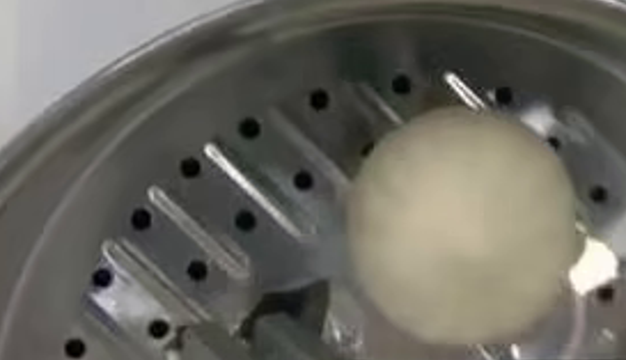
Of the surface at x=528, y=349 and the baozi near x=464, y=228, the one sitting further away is the surface at x=528, y=349.
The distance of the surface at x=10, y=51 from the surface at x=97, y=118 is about 24cm.
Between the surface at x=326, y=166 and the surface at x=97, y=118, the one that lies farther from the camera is the surface at x=326, y=166.
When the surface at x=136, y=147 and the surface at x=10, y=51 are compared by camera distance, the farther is the surface at x=10, y=51.
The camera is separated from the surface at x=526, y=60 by 25cm.
